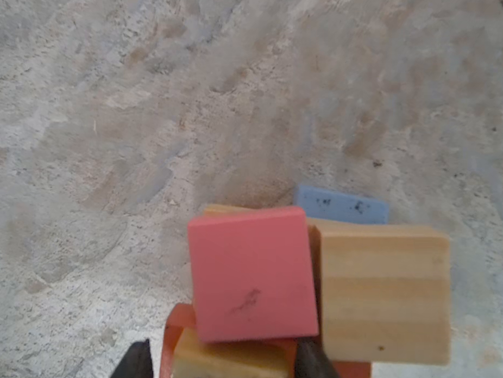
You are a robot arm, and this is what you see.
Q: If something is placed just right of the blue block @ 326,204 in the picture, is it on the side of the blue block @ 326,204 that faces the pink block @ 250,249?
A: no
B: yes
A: A: no
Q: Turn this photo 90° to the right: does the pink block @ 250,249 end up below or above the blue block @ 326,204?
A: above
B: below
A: A: above
